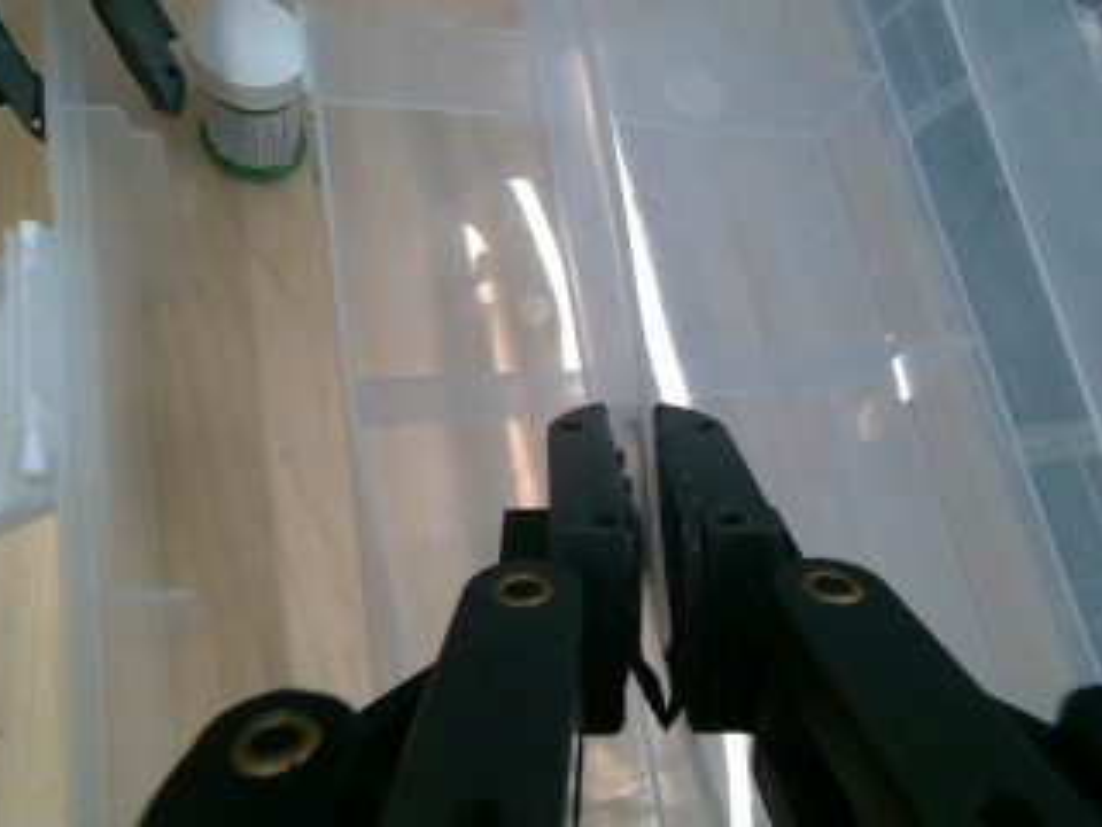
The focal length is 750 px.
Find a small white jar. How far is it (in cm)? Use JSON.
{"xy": [246, 46], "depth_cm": 25.7}
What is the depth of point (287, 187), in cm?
30.7
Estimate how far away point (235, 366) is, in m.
0.277
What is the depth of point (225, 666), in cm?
24.6
